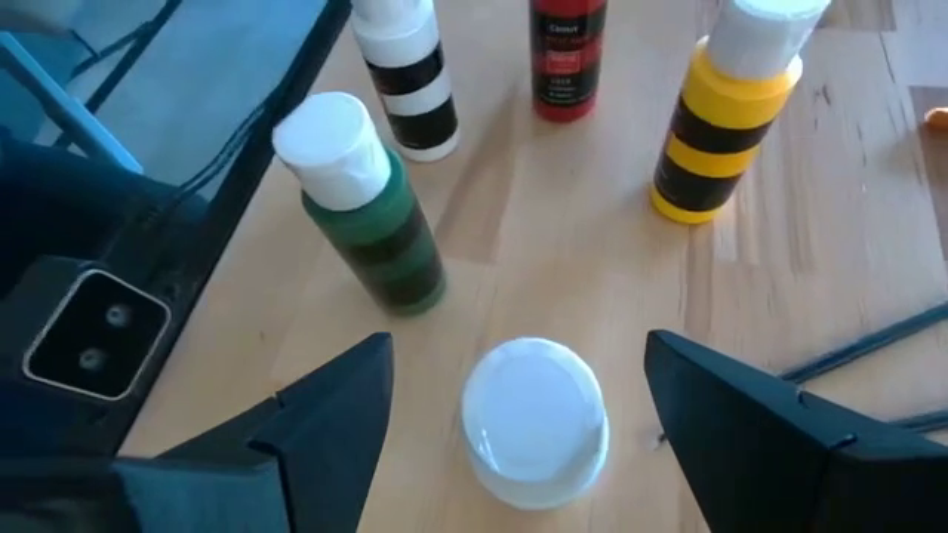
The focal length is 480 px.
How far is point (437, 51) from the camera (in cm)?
20.0
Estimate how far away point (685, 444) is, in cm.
8.9
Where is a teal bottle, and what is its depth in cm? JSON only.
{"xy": [360, 200], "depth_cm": 14.0}
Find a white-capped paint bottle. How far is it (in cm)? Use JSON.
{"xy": [430, 120], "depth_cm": 22.2}
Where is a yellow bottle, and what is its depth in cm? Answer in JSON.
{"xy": [745, 68], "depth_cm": 14.4}
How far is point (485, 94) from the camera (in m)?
0.264
